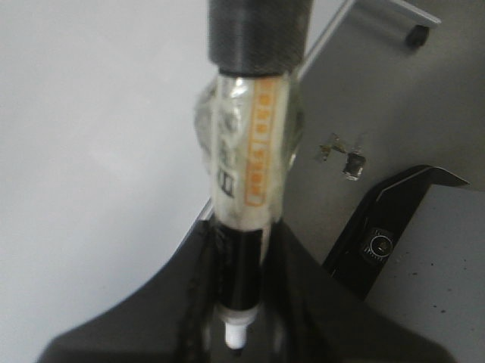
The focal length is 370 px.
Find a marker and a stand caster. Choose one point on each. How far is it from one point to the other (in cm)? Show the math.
Marker: pixel (246, 173), depth ≈ 9.1 cm
Stand caster: pixel (414, 34), depth ≈ 106.6 cm
Offset in the image plane ≈ 61.4 cm
Depth offset = 106.6 − 9.1 = 97.5 cm
Distance = √(offset in the image plane² + depth offset²) = √(61.4² + 97.5²) = 115.2 cm
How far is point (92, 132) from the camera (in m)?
0.299
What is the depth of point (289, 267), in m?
0.091
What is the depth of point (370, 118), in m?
1.061
